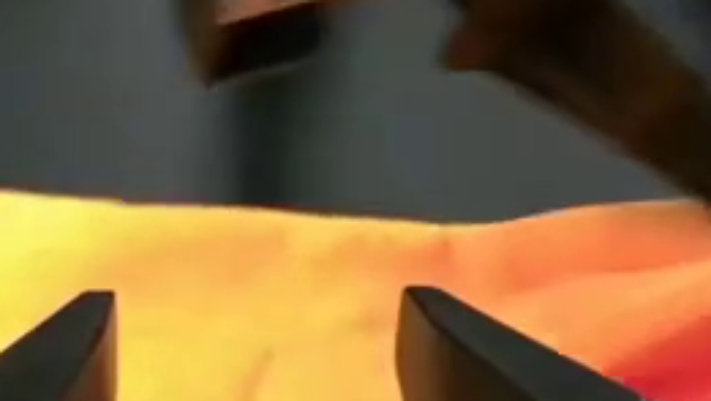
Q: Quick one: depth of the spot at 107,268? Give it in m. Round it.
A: Approx. 0.27 meters
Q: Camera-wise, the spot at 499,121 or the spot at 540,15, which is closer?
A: The spot at 540,15
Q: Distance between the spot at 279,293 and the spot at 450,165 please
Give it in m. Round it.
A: Approx. 0.10 meters
